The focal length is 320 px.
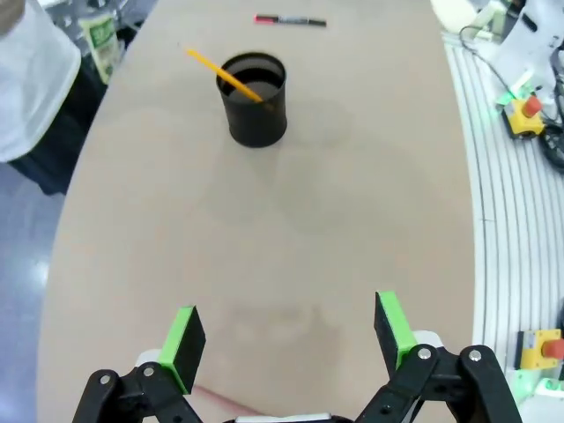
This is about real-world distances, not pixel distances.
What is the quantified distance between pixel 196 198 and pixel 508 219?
583 mm

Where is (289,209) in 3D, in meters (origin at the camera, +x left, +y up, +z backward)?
(-0.008, 0.010, -0.406)

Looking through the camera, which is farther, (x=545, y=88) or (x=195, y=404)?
(x=545, y=88)

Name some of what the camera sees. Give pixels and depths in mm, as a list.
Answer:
- holder (257, 125): 384 mm

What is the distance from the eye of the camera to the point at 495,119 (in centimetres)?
60.8

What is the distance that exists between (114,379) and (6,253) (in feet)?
6.64

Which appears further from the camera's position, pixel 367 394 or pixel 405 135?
pixel 405 135

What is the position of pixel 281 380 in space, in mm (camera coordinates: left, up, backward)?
(2, -191, -343)

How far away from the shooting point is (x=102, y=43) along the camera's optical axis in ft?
4.84

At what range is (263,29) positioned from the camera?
507 millimetres

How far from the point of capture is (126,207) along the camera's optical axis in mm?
411

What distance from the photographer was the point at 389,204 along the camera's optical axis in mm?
406

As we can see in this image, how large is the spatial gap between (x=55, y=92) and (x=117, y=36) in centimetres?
168.2

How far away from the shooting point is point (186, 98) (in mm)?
463

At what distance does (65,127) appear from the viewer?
1.772 feet

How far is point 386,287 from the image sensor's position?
0.37 metres

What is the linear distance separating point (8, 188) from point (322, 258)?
6.952ft

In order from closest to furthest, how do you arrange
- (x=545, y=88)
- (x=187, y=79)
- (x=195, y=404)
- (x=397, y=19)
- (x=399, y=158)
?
(x=195, y=404) < (x=399, y=158) < (x=187, y=79) < (x=397, y=19) < (x=545, y=88)
